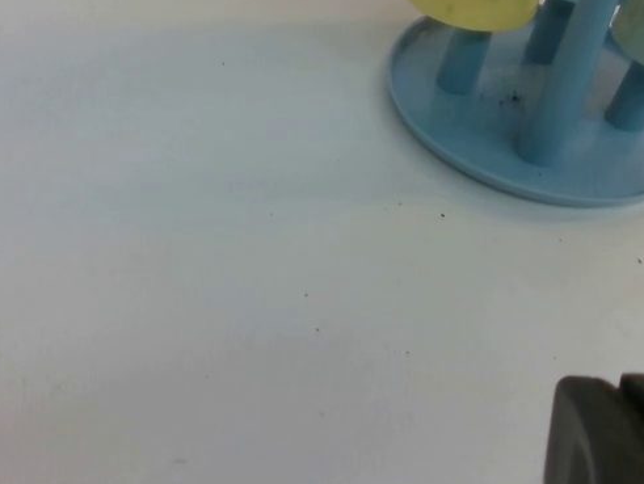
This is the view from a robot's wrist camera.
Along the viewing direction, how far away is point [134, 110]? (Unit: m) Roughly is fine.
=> 0.45
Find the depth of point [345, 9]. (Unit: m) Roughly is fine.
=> 0.55
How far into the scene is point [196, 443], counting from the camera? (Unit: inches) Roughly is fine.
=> 12
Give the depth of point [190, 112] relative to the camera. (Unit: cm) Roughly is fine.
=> 45
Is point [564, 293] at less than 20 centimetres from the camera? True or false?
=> false
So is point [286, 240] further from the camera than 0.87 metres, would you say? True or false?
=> false
